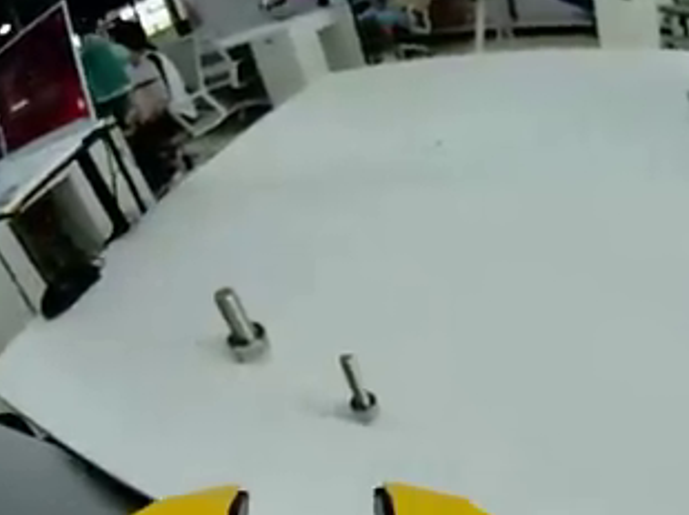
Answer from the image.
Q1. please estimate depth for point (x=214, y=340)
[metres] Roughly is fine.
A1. around 0.45 metres

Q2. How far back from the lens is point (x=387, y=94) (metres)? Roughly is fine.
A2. around 0.98 metres

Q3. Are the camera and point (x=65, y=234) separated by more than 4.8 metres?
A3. no

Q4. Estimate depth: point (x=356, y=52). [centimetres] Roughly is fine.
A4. around 383 centimetres

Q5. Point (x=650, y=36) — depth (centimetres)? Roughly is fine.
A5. around 214 centimetres

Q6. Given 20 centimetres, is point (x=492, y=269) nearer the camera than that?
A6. no

